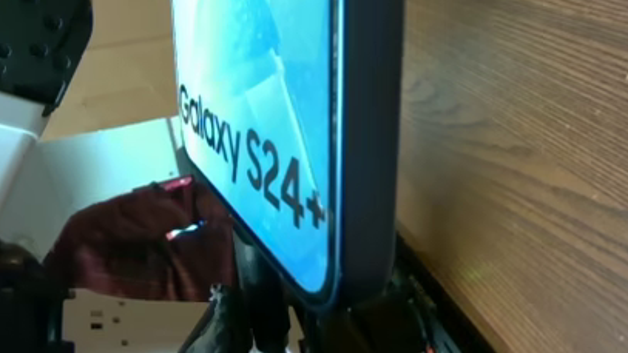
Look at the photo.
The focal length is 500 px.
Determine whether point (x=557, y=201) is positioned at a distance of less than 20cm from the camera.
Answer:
no
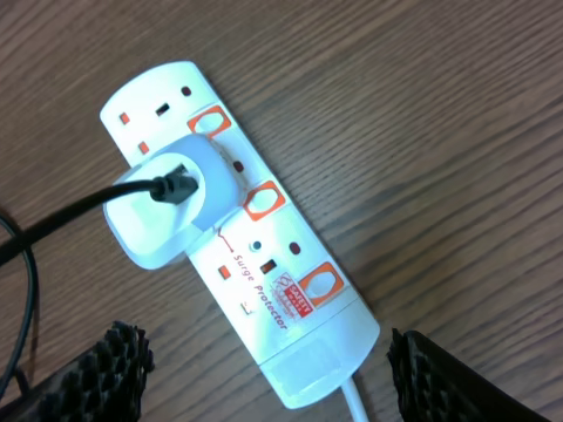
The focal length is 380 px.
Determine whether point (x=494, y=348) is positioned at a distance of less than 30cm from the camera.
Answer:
yes
